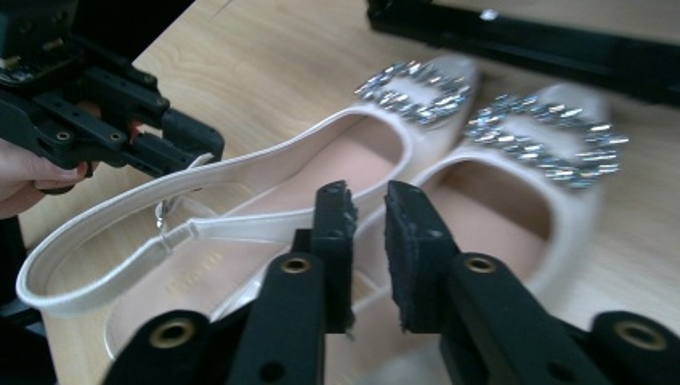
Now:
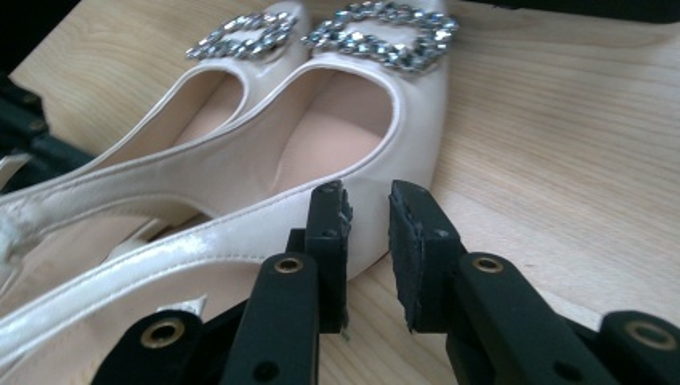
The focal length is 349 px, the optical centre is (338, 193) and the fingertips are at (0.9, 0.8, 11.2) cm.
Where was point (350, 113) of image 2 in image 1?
[495, 199]
